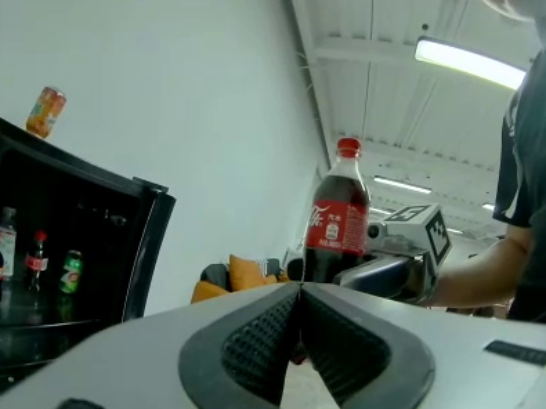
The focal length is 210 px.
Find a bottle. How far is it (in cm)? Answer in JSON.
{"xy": [337, 220], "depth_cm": 19.1}
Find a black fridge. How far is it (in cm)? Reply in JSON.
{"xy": [107, 217], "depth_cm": 39.7}
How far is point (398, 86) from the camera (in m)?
2.106
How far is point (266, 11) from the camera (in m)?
1.259
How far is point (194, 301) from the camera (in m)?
1.203
